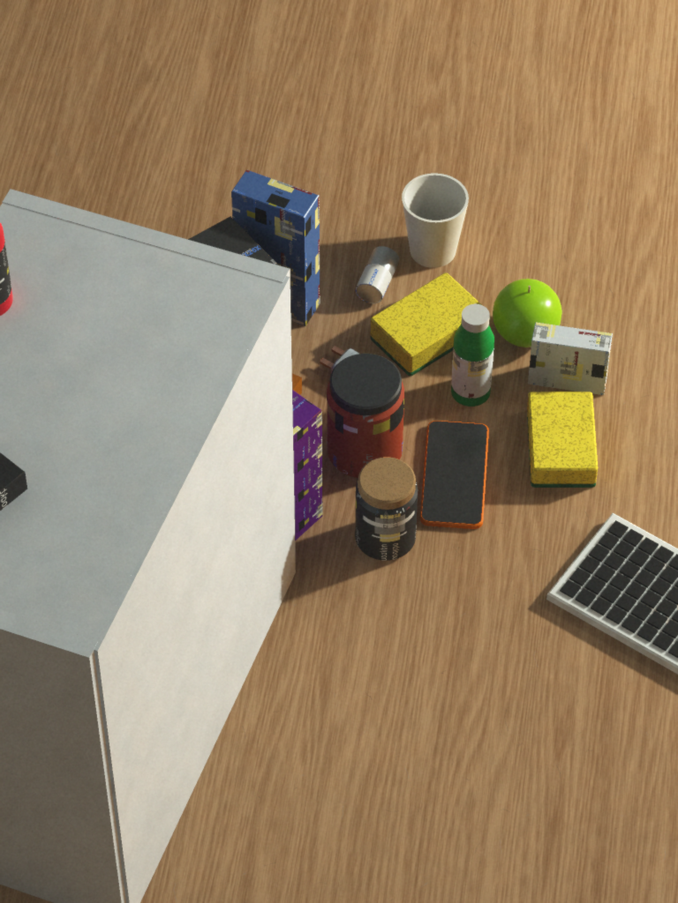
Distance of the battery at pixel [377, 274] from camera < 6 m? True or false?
True.

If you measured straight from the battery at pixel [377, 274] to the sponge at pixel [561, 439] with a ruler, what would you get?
0.31 m.

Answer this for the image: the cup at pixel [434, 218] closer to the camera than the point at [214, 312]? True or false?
False.

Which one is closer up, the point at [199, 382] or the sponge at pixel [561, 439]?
The point at [199, 382].

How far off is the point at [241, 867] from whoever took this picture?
2.66 m.

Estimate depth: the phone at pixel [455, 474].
2.95 m.

